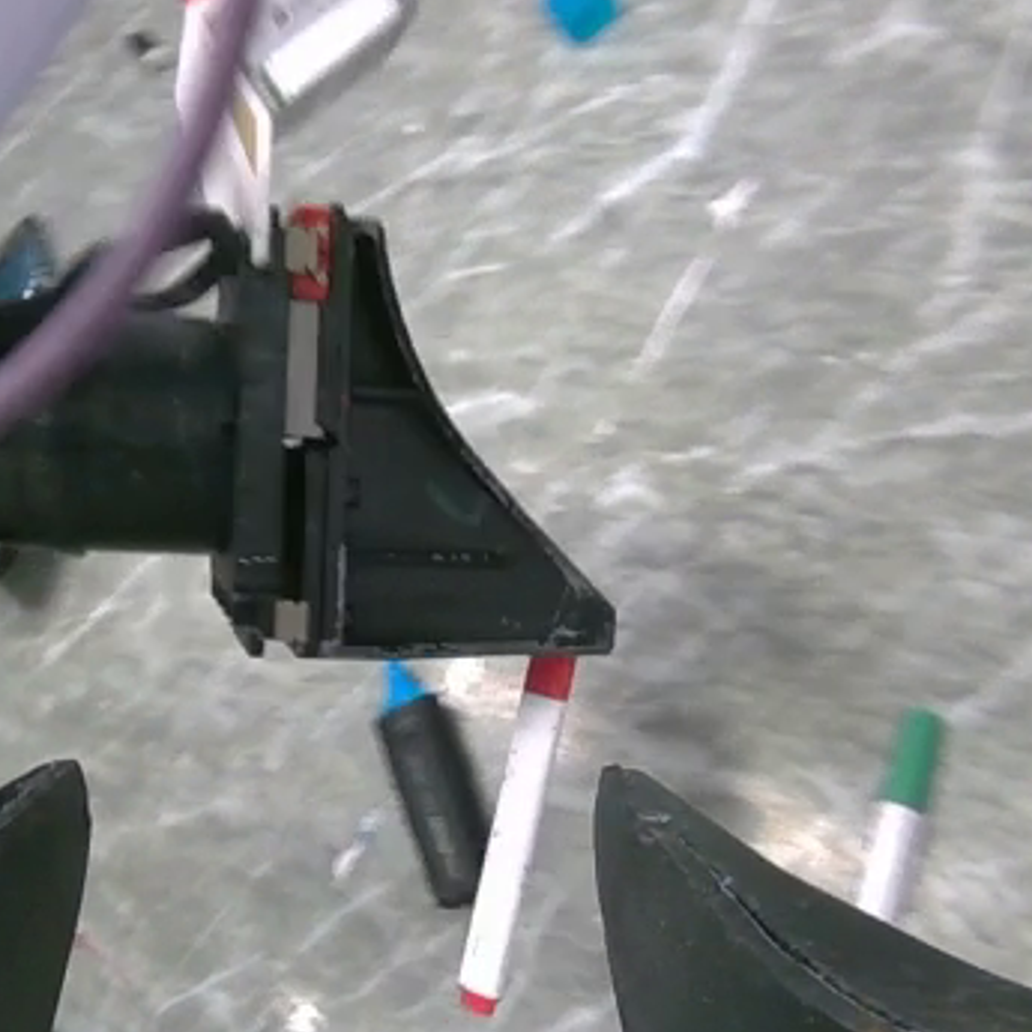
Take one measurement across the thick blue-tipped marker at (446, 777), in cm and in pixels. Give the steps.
Physical span ~ 2.7 cm
Edge pixels: (400, 793), (473, 768)
Span in pixels = sqrt((473 - 400)**2 + (793 - 768)**2) = 77 px
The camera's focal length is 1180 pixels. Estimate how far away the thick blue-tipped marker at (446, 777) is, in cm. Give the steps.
Distance = focal length * physical span / span in pixels = 1180 * 2.7 / 77 = 41.4 cm
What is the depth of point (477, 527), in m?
0.29
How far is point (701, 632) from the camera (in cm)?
40.1
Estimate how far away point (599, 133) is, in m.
0.51
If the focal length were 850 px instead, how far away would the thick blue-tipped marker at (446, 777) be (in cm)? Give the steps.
Distance = focal length * physical span / span in pixels = 850 * 2.7 / 77 = 29.8 cm
